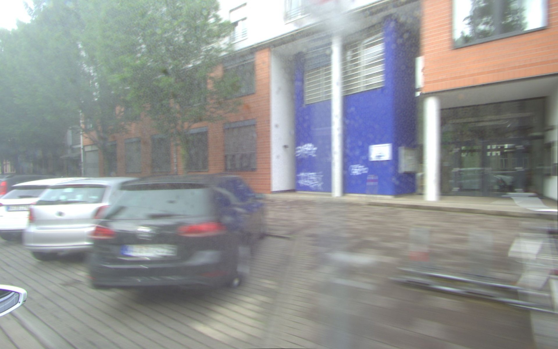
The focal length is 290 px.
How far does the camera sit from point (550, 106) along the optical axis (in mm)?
10046

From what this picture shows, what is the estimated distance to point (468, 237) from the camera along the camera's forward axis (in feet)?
18.8

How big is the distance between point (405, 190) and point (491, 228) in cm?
545

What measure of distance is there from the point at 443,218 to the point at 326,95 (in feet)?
23.8

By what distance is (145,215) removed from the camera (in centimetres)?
297

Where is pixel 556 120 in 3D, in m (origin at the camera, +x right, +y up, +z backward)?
(8.91, 1.83, -9.18)

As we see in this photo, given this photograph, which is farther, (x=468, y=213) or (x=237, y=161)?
(x=237, y=161)

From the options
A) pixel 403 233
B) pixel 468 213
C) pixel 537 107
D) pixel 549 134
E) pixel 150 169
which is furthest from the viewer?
pixel 150 169

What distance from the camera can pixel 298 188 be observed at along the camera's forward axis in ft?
47.7

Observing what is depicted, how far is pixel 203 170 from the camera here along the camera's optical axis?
17.0 metres

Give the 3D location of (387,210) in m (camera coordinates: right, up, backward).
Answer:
(3.49, -0.94, -9.18)

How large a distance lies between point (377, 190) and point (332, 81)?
33.8 feet

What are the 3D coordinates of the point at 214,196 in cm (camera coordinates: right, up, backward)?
(-76, -19, -338)

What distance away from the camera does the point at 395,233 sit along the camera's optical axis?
6302 mm

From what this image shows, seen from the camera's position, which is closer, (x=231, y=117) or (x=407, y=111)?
(x=407, y=111)

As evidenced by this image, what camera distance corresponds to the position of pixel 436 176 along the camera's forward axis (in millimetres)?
10016

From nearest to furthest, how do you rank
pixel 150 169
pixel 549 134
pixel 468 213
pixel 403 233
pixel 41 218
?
pixel 41 218 < pixel 403 233 < pixel 468 213 < pixel 549 134 < pixel 150 169

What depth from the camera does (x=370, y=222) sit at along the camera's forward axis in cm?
753

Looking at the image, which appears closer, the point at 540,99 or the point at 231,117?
the point at 540,99

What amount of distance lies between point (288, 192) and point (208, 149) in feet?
17.3

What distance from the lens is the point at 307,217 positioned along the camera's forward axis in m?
8.51

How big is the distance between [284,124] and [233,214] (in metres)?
11.9

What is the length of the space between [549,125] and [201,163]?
52.1 ft
